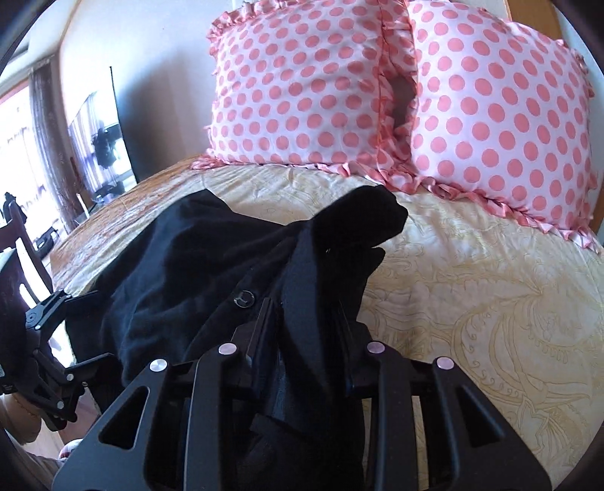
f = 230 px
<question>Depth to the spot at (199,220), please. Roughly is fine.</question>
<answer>It's about 0.26 metres away.</answer>
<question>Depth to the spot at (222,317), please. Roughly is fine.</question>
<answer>It's about 0.15 metres away.</answer>
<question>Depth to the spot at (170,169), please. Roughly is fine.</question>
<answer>It's about 0.59 metres away.</answer>
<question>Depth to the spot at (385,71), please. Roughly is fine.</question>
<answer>It's about 0.34 metres away.</answer>
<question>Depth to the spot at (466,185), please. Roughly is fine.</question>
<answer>It's about 0.30 metres away.</answer>
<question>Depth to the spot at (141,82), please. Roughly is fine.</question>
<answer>It's about 0.65 metres away.</answer>
